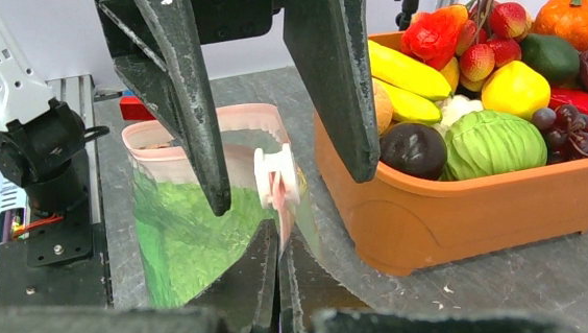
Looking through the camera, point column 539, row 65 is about 52.7cm away.
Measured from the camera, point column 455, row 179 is 42.4cm away.
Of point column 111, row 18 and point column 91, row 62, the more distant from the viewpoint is point column 91, row 62.
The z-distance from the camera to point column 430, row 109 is 47.0cm.
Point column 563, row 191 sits 43.8cm from the camera.
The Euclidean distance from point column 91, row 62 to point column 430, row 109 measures 59.9cm.
